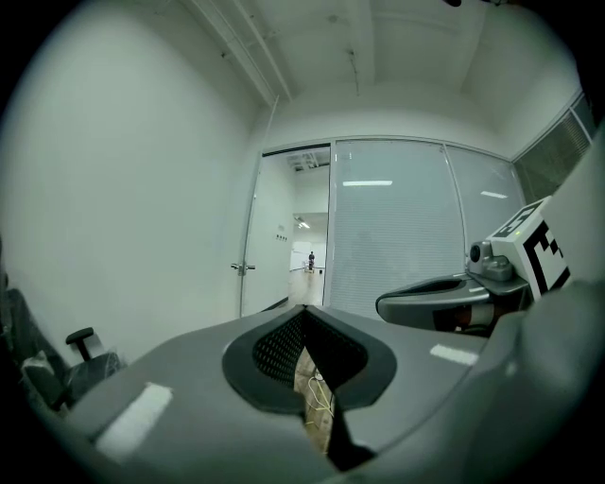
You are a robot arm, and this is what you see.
door handle position in the image: (244,269)
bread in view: nope
the spot at (261,204) depth estimate: 80.7 inches
